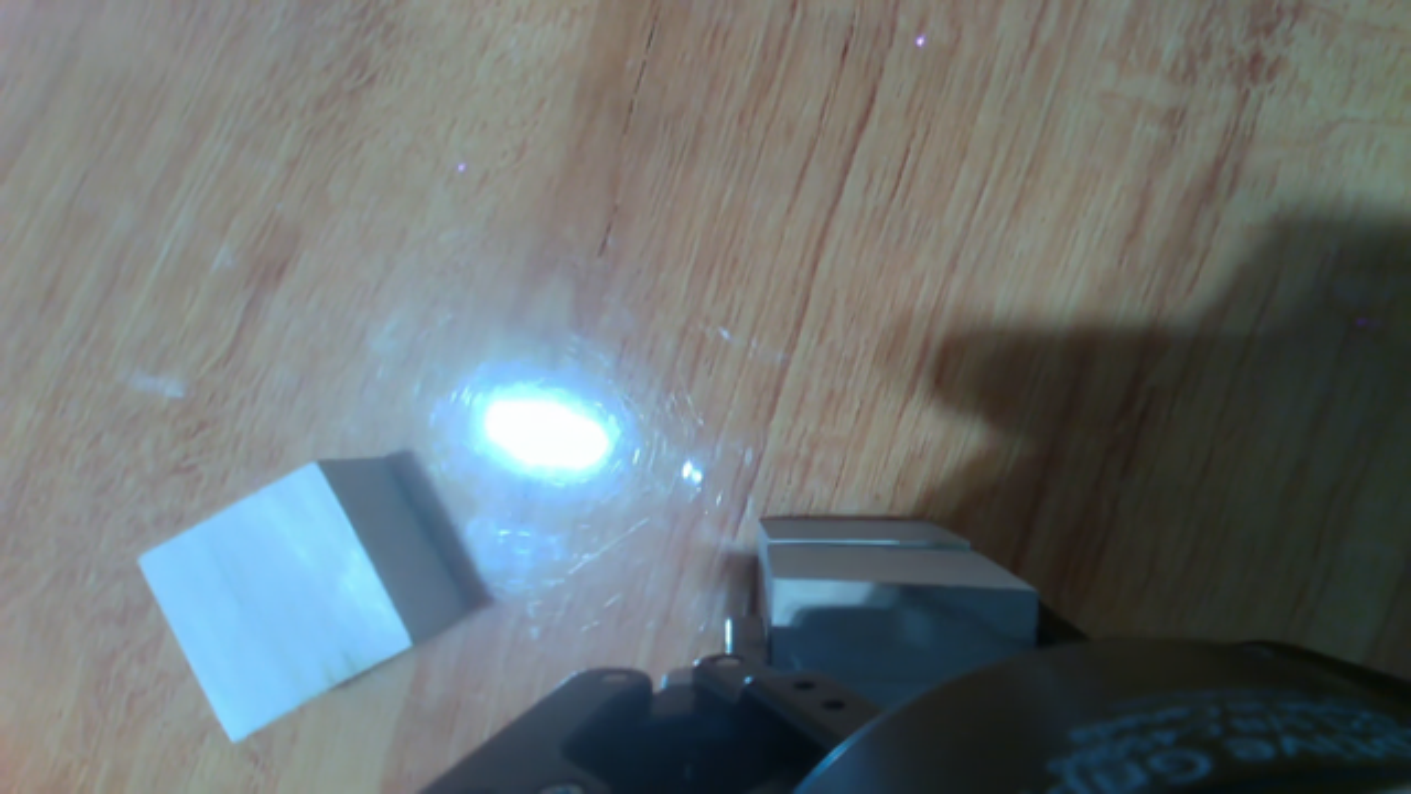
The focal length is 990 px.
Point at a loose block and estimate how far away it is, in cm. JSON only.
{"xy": [298, 596], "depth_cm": 23.8}
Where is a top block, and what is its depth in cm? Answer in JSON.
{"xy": [896, 585], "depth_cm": 18.6}
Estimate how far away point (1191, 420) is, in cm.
28.6
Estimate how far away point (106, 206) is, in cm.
28.8
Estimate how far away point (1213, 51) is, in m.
0.287
